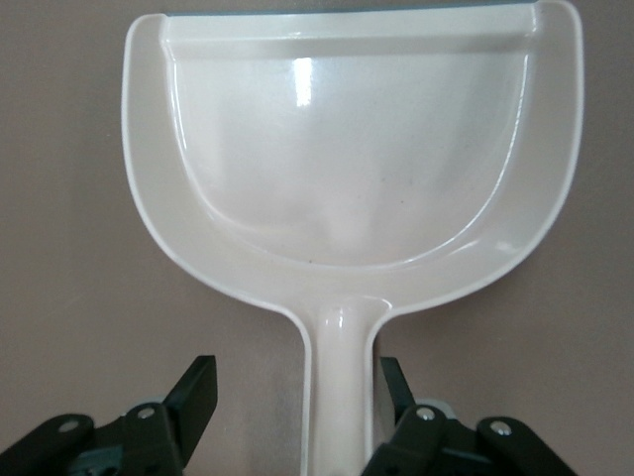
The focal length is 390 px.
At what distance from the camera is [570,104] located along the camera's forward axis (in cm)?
20.3

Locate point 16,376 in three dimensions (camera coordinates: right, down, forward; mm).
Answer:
(-195, 86, 245)

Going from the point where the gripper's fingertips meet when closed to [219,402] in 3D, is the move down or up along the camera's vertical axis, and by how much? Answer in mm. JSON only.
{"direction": "down", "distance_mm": 36}

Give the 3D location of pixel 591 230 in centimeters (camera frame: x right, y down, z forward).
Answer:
(15.8, -0.7, 22.1)

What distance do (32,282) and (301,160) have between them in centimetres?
19.0

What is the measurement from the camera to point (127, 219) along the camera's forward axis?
241 mm

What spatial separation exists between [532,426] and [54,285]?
1.005 ft

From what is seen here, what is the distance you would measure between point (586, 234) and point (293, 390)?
0.644 ft

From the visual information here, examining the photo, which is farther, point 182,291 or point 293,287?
point 182,291

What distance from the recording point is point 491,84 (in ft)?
0.714

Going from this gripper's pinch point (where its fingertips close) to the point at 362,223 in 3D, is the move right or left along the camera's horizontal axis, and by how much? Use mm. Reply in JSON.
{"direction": "right", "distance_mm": 35}

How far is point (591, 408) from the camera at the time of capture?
22.2 cm

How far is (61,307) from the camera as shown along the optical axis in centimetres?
24.4

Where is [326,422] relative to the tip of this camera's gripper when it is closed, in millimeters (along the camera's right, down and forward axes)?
(13, 21, 12)

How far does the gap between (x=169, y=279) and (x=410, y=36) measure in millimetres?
203

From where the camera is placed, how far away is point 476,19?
0.211m

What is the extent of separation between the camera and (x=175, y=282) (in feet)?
0.787

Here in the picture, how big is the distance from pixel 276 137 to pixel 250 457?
0.196m

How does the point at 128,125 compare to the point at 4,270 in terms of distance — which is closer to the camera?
the point at 128,125

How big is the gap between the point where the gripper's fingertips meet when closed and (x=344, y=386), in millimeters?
26

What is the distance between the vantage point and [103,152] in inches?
9.46

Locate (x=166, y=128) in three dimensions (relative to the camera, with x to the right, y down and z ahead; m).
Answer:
(-0.091, -0.067, 0.226)

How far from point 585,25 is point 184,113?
239mm

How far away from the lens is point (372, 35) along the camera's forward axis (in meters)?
0.218

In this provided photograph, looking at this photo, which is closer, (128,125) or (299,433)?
(128,125)
